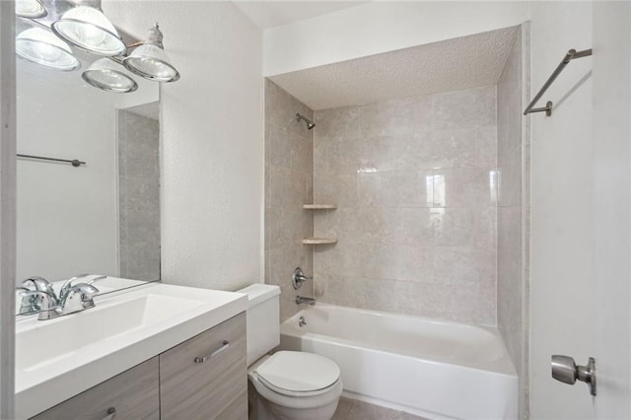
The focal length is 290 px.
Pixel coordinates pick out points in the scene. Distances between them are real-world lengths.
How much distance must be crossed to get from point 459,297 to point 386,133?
4.84 feet

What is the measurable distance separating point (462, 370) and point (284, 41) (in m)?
2.35

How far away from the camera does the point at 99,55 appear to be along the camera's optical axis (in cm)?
113

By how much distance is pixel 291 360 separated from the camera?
1.66 metres

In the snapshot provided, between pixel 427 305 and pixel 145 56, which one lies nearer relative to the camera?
pixel 145 56

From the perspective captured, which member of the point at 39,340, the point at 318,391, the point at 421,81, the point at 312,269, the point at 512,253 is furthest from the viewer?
the point at 312,269

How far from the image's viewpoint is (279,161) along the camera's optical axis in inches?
88.7

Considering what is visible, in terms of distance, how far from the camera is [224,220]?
1730 millimetres

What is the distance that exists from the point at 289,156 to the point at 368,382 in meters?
1.72

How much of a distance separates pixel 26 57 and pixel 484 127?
2.58m

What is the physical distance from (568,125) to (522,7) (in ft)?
2.96

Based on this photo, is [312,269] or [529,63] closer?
[529,63]

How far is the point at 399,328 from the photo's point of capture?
2406 mm

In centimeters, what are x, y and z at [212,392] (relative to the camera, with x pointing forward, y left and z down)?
(101, 36, 63)

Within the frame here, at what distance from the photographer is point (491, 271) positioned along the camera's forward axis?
2217mm

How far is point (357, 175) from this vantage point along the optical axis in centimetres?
265

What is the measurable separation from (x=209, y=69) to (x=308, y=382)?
5.71ft

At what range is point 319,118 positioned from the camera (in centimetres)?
279

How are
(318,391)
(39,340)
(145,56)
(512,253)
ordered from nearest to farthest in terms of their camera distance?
1. (39,340)
2. (145,56)
3. (318,391)
4. (512,253)

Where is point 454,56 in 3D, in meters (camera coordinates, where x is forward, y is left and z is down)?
(1.78, -0.85, -0.94)

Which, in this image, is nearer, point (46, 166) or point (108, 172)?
point (46, 166)

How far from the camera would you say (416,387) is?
173 centimetres

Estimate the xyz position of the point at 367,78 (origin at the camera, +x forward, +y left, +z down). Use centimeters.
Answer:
(208, -37, -94)
